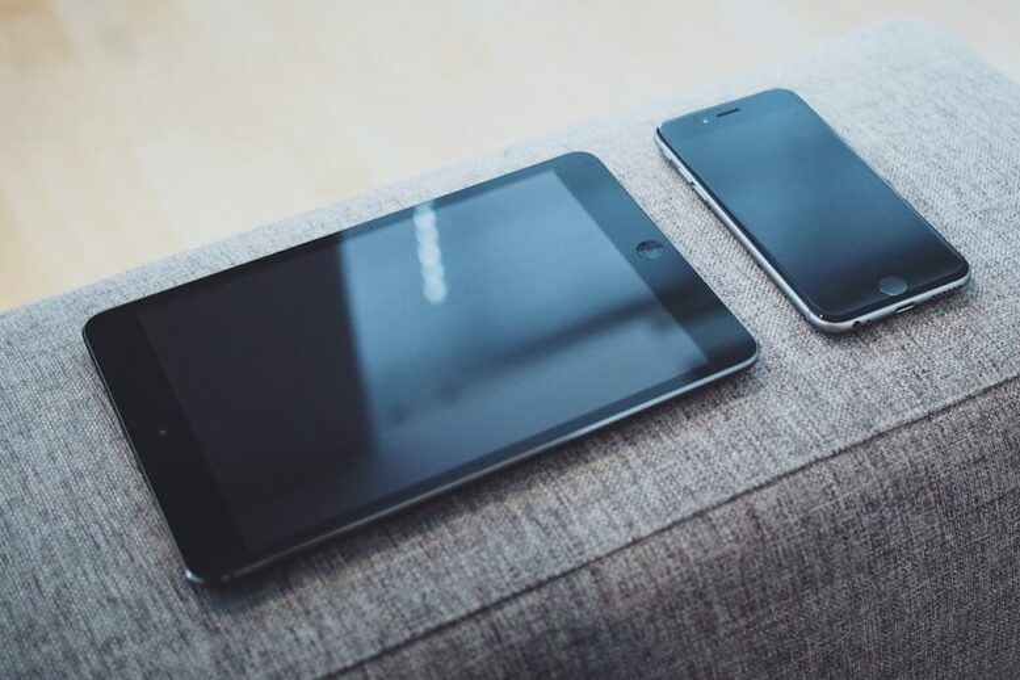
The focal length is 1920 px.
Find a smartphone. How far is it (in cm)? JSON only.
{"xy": [811, 210], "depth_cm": 67.8}
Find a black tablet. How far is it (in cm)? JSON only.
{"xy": [404, 359], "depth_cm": 63.2}
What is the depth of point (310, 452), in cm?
60.7
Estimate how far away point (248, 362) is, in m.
0.631
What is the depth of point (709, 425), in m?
0.620
